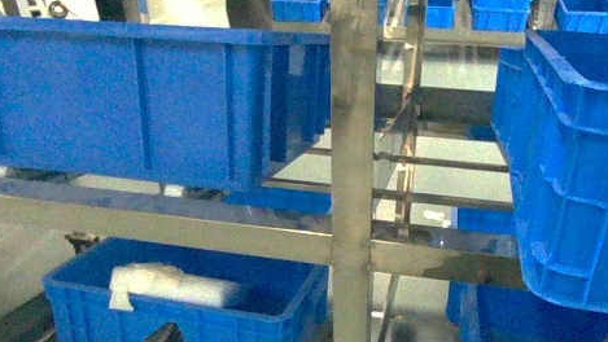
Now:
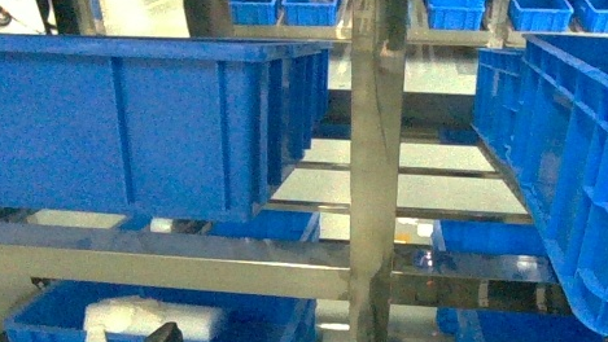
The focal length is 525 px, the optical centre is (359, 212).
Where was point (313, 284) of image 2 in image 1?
[301, 248]
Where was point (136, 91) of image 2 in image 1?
[155, 69]
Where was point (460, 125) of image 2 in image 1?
[483, 120]
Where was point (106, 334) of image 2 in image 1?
[129, 294]
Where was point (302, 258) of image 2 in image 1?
[293, 224]
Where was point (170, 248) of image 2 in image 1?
[179, 210]
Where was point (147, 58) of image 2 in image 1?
[164, 40]
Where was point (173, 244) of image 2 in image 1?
[182, 207]
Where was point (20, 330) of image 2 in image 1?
[56, 287]
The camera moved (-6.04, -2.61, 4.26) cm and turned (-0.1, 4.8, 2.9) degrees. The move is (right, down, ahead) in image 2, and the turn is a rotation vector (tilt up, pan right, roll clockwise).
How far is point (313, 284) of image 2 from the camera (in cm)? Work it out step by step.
Match in image 1: (301, 248)
Lens distortion: small
Without the rotation = (301, 248) rotated by (0.1, -4.8, -2.9) degrees = (258, 252)
Shift in x = 258 - 313 = -55 px
Pixels from centre = 258 - 359 = -101 px
Depth = (focal length * move right - pixels from centre * move ahead) / shift = (525 * (-6.04) - (-101) * 4.26) / (-55) = (-3171 - (-430.26)) / (-55) = -2740.74 / (-55) = 49.8 cm
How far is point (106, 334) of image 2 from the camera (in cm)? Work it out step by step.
Match in image 1: (129, 294)
Lens distortion: small
Without the rotation = (129, 294) rotated by (0.1, -4.8, -2.9) degrees = (79, 310)
Shift in x = 79 - 106 = -27 px
Pixels from centre = 79 - 359 = -280 px
Depth = (focal length * move right - pixels from centre * move ahead) / shift = (525 * (-6.04) - (-280) * 4.26) / (-27) = (-3171 - (-1192.8)) / (-27) = -1978.2 / (-27) = 73.3 cm
